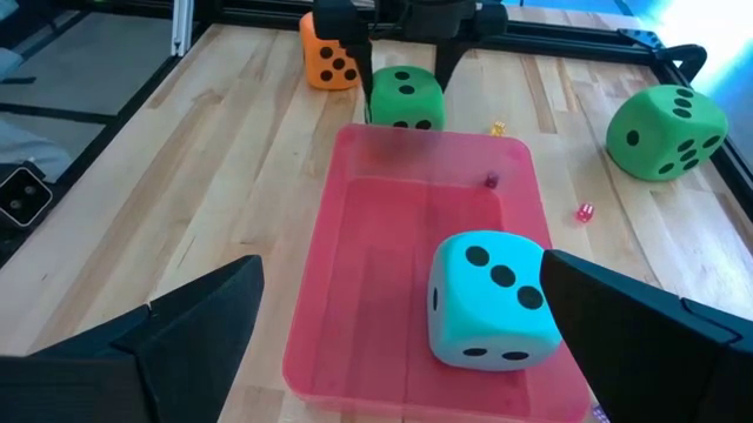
Which direction in the image, down or up, should the teal die at x=492, y=328 be moved toward the bright green die at x=667, y=125? up
In terms of the image's left and right, which way does the teal die at x=492, y=328 go to reach the bright green die at x=667, y=125? right
Left or right: which way does the orange die at x=331, y=66 travel to reach the teal die at x=492, y=328 in this shot? right
To reach the teal die at x=492, y=328 in this image, which way should the orange die at x=331, y=66 go vertically? down
From the camera's point of view, does the bright green die at x=667, y=125 need to move closer or farther to get to the teal die at x=492, y=328? closer
Does the orange die at x=331, y=66 have to move farther from or closer to the camera to get to the teal die at x=492, y=328? closer
